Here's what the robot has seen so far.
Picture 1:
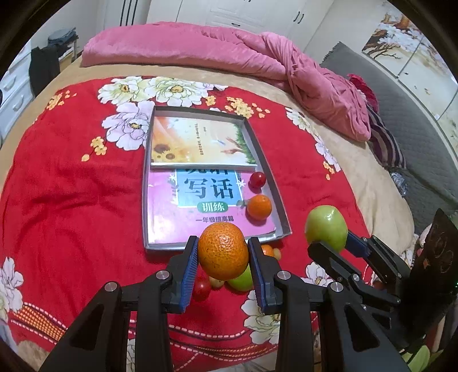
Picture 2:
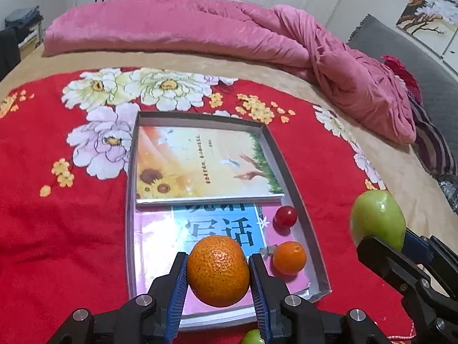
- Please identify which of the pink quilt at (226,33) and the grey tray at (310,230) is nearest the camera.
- the grey tray
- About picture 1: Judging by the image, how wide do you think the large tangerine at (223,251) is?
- 3.1 cm
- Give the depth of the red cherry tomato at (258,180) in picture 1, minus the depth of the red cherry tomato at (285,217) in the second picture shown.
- 4.2 cm
